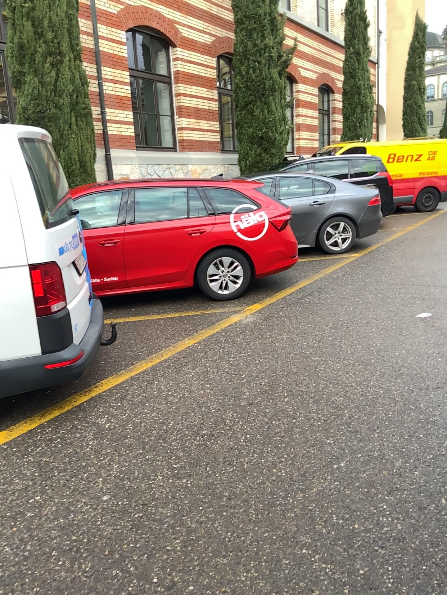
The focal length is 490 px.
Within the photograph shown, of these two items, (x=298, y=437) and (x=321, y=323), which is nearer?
(x=298, y=437)

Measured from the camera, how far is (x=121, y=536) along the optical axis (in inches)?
85.0

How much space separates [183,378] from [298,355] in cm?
99

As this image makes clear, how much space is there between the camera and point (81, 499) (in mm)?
2424

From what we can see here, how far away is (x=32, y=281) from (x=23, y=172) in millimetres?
646

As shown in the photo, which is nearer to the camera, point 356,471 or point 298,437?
point 356,471

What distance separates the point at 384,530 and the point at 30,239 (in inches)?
93.7

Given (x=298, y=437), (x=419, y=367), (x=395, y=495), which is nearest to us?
(x=395, y=495)

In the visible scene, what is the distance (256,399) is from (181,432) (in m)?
0.61

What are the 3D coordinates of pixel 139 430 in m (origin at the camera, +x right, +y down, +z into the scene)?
(-0.51, 0.86, 3.04)

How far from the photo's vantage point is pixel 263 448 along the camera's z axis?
109 inches

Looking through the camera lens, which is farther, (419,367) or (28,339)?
(419,367)

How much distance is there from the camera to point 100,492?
2467 mm

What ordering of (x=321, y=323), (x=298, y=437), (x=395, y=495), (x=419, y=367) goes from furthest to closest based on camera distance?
1. (x=321, y=323)
2. (x=419, y=367)
3. (x=298, y=437)
4. (x=395, y=495)

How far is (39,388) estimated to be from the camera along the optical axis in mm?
3629

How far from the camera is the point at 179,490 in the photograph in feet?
8.00

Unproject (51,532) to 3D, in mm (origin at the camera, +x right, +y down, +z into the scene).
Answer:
(-767, 1083, 2215)

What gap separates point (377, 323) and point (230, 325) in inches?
55.6

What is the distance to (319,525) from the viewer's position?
7.07ft

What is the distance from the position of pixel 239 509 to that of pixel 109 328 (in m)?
3.03

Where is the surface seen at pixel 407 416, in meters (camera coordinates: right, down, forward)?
(1.13, 0.76, 3.01)

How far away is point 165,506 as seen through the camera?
2330 mm

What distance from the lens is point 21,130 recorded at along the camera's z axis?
2949 millimetres
